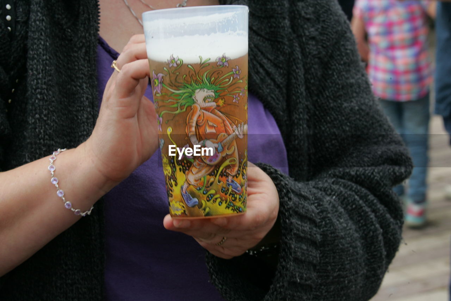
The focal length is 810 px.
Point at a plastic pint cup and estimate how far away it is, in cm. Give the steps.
Position in the image: (200, 104)
Edge pixels: (195, 7), (207, 215)
Size in pixels = √((207 − 195)² + (215 − 7)²) = 208 px
Physical size ≈ 17.0 cm
Depth = focal length × physical size / size in pixels = 810 × 17.0 / 208 = 66.2 cm
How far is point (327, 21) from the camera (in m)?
0.90
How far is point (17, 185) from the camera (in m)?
0.72
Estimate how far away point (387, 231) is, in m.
0.86
